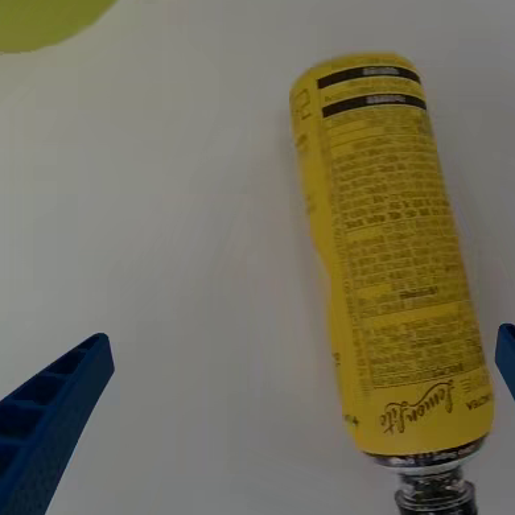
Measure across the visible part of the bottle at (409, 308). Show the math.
Actual size: about 5.8 cm
Edges: (329, 323), (469, 298)
Size in the image = sqrt((469 - 329)^2 + (323 - 298)^2) = 142 px
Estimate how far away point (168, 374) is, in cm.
26.4
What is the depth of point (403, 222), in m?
0.20
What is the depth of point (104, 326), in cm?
27.6
